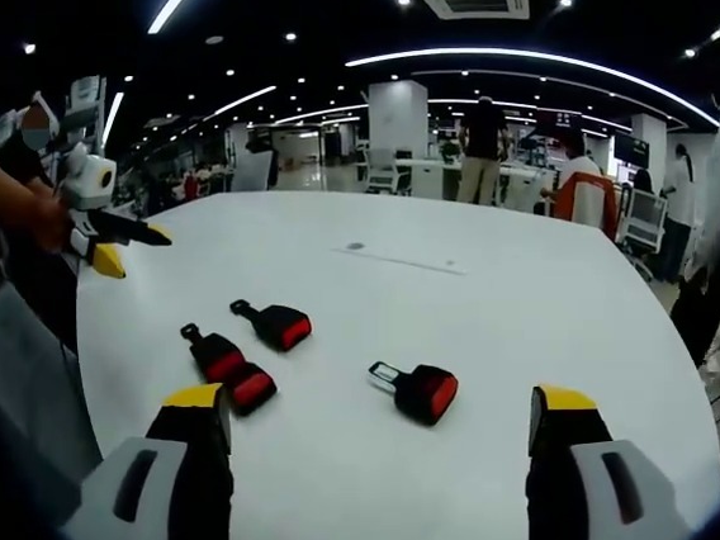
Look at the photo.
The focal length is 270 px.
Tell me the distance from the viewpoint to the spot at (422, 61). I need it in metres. About 3.828 m
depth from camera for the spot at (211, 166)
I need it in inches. About 213.2 in
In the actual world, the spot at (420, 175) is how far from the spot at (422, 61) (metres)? About 2.898 m
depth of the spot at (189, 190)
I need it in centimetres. About 477.0 cm
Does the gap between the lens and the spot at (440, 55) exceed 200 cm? Yes
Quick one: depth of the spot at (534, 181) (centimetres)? About 237.8 cm
